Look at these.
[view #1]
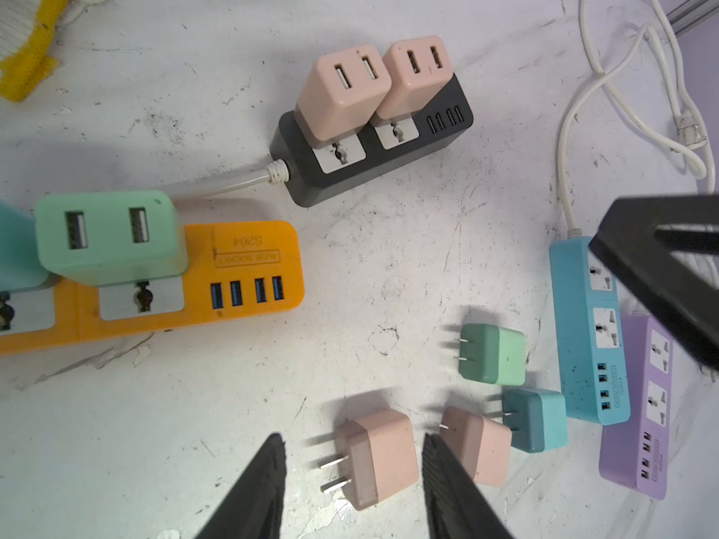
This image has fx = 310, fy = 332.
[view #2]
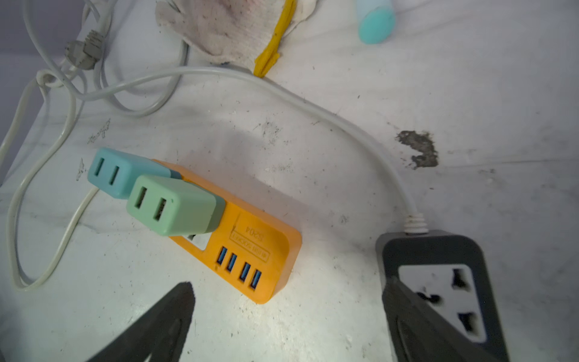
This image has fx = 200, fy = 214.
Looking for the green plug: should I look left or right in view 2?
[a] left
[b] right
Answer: [a] left
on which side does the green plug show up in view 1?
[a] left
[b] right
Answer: [b] right
